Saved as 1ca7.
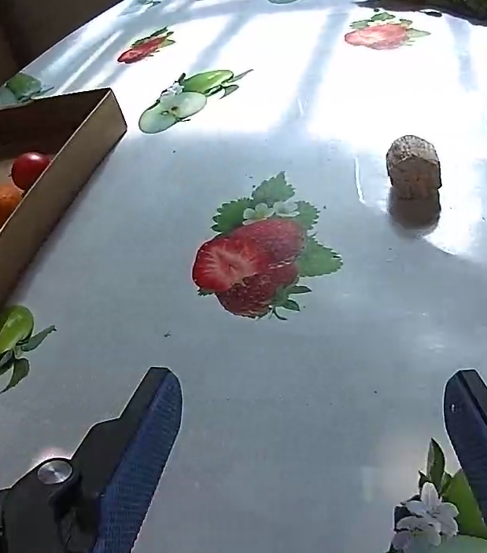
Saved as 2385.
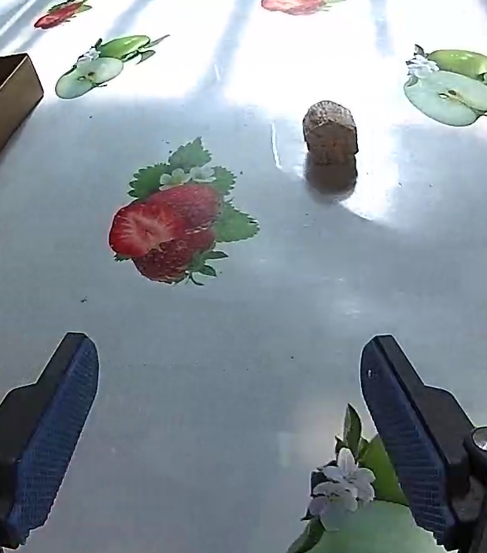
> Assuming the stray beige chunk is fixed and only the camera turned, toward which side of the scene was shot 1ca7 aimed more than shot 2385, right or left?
Left
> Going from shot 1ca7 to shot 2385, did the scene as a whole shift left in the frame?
Yes
